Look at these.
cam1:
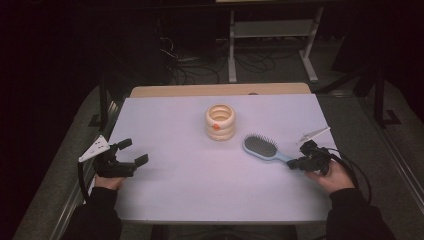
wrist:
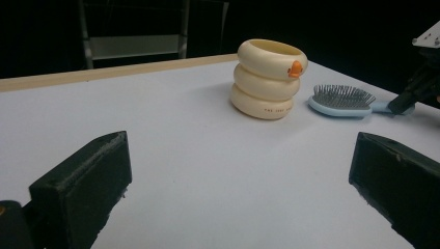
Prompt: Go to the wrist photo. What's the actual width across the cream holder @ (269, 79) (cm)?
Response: around 9.7 centimeters

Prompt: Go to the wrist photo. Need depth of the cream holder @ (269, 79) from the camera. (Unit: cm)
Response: around 30.7 centimeters

